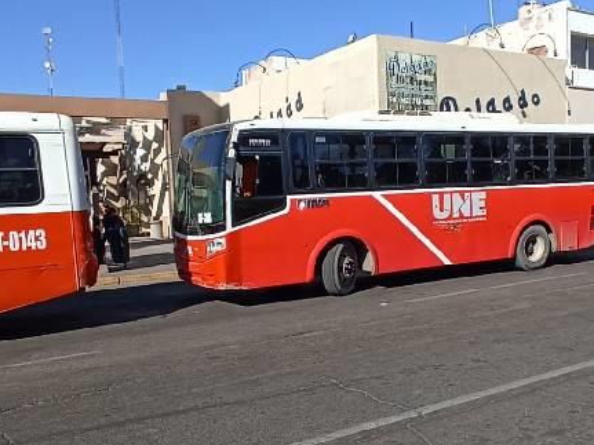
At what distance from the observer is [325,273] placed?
37.1 feet

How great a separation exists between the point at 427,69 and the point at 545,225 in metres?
9.29

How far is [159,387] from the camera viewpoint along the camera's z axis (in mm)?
6022

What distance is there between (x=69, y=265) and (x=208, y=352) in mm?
2624

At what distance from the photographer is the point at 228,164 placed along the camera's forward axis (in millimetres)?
10440

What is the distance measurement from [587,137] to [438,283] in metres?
5.23

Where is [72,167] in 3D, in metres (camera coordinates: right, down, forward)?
(-2.91, -0.71, 8.88)

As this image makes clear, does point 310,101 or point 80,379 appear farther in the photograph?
point 310,101

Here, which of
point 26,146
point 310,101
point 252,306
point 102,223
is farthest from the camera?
point 310,101

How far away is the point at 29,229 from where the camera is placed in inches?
339

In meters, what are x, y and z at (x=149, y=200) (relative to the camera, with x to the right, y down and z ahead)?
(-5.91, -0.88, 27.26)

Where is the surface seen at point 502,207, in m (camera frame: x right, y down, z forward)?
(4.18, -0.31, 13.27)

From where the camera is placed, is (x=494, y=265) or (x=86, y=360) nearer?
(x=86, y=360)

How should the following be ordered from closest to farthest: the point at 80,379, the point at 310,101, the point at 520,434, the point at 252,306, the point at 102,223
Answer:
the point at 520,434 → the point at 80,379 → the point at 252,306 → the point at 102,223 → the point at 310,101

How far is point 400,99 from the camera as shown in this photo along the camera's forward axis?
69.0 ft

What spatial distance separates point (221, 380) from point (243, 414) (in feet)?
3.28

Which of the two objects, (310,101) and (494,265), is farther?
(310,101)

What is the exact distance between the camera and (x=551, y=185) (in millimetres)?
13903

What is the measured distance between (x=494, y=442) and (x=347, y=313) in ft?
17.1

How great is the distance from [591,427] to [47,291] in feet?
22.2

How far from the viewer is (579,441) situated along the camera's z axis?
4.33 meters

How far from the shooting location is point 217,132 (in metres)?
10.8

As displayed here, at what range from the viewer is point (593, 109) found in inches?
1127
